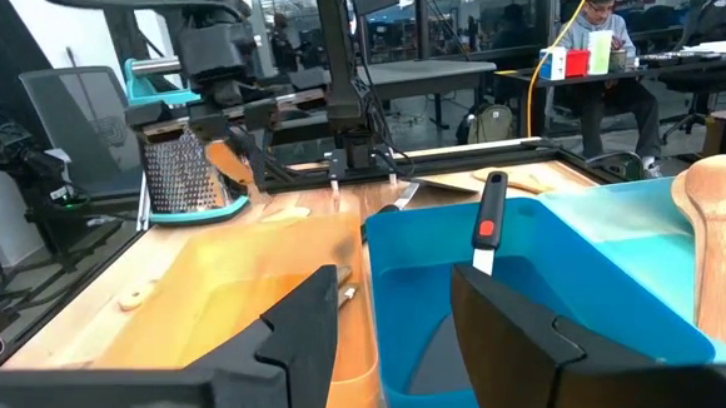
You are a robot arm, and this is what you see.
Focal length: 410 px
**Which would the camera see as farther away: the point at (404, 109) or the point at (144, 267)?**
the point at (404, 109)

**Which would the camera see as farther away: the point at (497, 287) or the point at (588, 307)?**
the point at (588, 307)

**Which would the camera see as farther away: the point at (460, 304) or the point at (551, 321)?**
the point at (460, 304)

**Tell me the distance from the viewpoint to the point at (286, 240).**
44.8 cm

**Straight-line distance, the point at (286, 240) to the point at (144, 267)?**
22.4 cm

